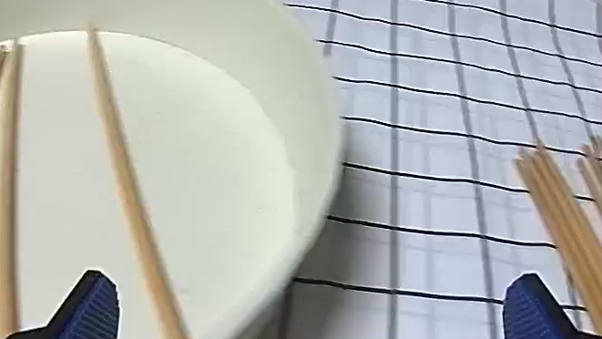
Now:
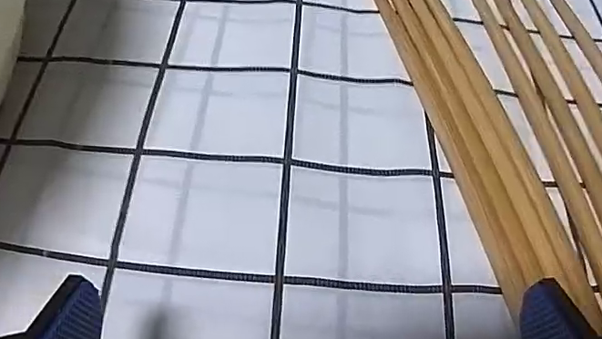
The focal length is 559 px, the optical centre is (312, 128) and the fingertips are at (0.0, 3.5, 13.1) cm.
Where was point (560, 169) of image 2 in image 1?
out of view
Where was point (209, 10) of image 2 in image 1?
[413, 184]
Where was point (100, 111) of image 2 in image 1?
[351, 262]
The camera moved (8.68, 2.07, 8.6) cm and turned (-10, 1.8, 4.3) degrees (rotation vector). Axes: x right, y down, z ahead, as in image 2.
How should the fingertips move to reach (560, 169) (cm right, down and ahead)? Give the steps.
Same point in image 1: out of view, so can't triangulate
Depth ≈ 17.3 cm
Right of the camera ≈ 8.3 cm
Down from the camera ≈ 1.4 cm
Offset = (right, down, depth) - fingertips = (8.3, 1.4, 17.3) - (0.0, 3.5, 13.1) = (8.3, -2.1, 4.2) cm
Would closing now pinch that exact spot? no
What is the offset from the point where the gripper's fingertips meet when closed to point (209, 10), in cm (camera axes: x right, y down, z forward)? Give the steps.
Same point in image 1: (413, 184)
Lens distortion: small
Corrected for the turn = (413, 184) rotated by (10, -1.8, -4.3) degrees = (395, 79)
Shift in x = 395 - 209 = 186 px
Pixels from centre = 395 - 312 = 83 px
Depth = (focal length × move right - pixels from centre × move ahead) / shift = (559 × 8.68 - 83 × 8.6) / 186 = (4852.12 - 713.8) / 186 = 4138.32 / 186 = 22.2 cm
Right of the camera ≈ -4.2 cm
Down from the camera ≈ -4.9 cm
Offset = (right, down, depth) - fingertips = (-4.2, -4.9, 22.2) - (0.0, 3.5, 13.1) = (-4.2, -8.4, 9.1) cm
Would closing now pinch that exact spot? no
